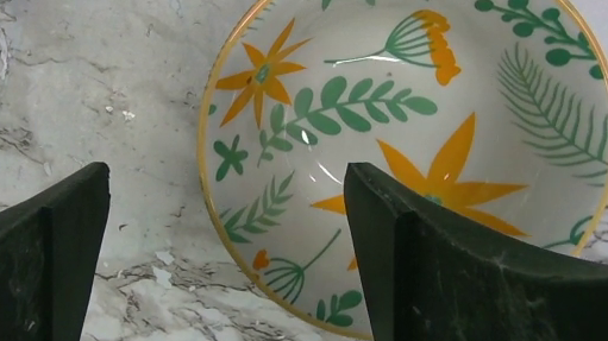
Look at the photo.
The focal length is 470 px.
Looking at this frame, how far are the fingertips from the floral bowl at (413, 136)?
81 millimeters
